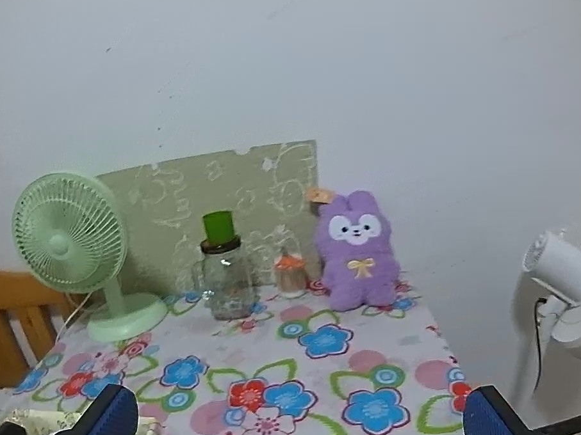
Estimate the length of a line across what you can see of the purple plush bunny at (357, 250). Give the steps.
Physical span ≈ 13.1 cm
Opposite edges: (320, 257), (391, 245)
Span in pixels = √((391 - 320)² + (257 - 245)²) = 72 px
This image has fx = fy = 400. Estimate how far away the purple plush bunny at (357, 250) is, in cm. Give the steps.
Distance = focal length · physical span / span in pixels = 400 · 13.1 / 72 = 72.8 cm
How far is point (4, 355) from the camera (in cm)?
88.5
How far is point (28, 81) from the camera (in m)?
0.64
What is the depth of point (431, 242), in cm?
79.8
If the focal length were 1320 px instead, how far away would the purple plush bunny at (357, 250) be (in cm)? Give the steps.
Distance = focal length · physical span / span in pixels = 1320 · 13.1 / 72 = 240.2 cm
